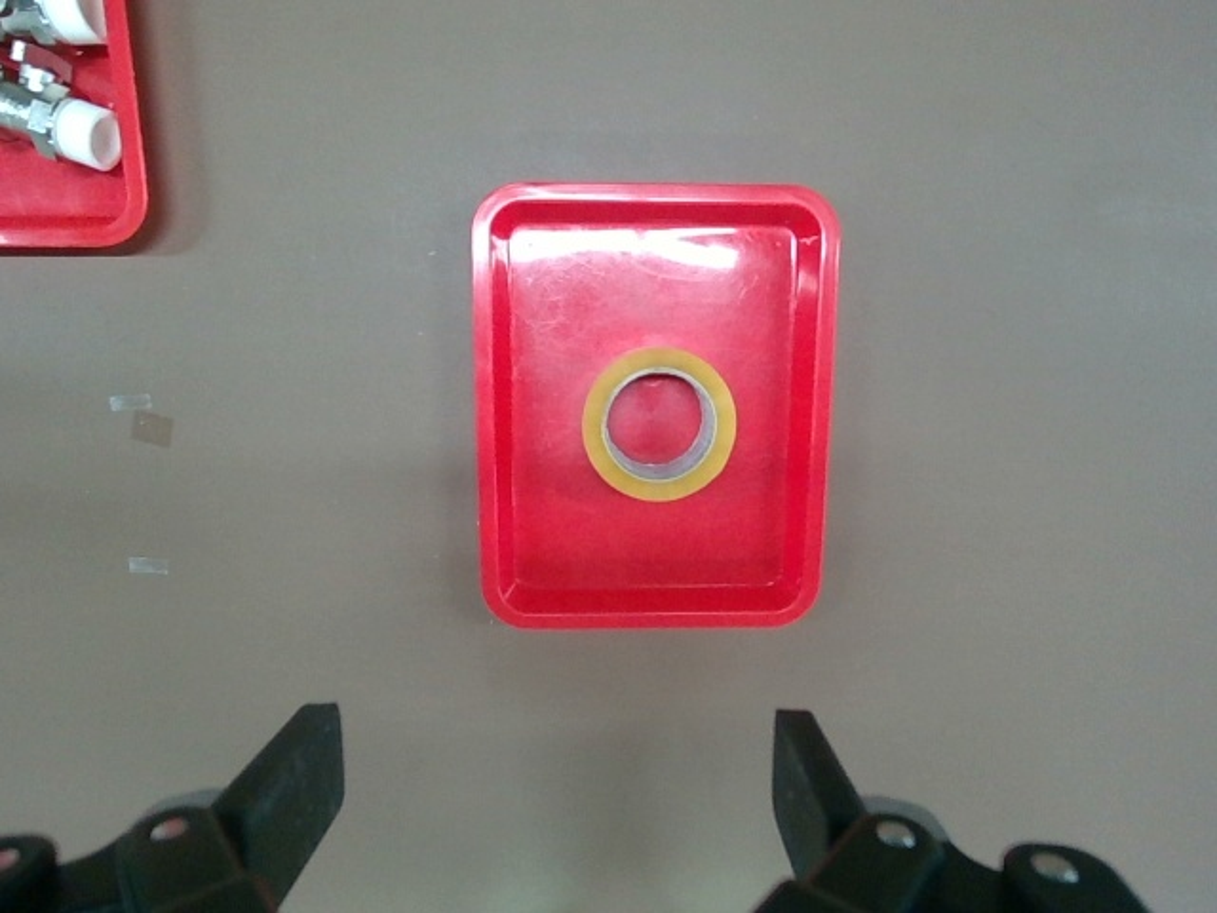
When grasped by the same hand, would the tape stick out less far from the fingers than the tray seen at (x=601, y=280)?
Yes.

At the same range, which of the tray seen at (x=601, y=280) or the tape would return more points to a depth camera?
The tray.

